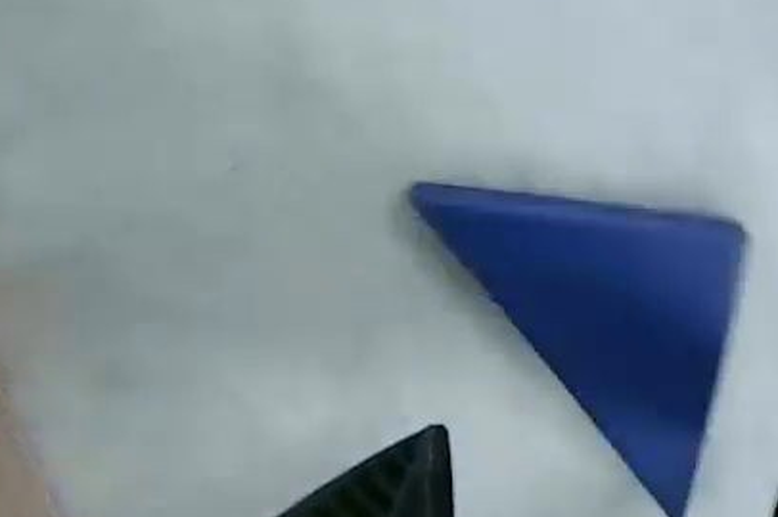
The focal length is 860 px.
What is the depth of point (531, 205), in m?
0.12
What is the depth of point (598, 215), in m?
0.12
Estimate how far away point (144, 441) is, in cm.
14.0
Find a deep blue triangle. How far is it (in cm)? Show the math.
Pixel: (608, 314)
Edge pixels: (541, 358), (713, 215)
Span in the image = sqrt((713 - 541)^2 + (358 - 215)^2) = 224 px
Real span: about 3.1 cm
Distance = focal length * real span / span in the image = 860 * 3.1 / 224 = 11.9 cm
